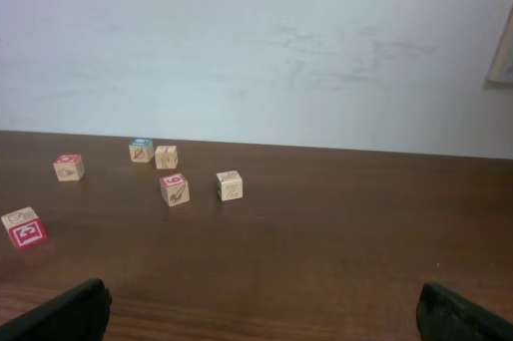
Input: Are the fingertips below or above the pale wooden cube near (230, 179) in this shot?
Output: In the shot, the fingertips are below the pale wooden cube near (230, 179).
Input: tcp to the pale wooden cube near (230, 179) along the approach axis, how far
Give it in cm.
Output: I'd say 33.2 centimeters.
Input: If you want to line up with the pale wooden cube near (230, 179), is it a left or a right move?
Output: Left, that's it.
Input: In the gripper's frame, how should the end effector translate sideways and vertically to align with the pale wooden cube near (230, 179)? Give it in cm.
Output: Move the gripper 4.6 centimeters to the left and 11.6 centimeters down.
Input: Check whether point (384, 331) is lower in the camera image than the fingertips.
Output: Yes.
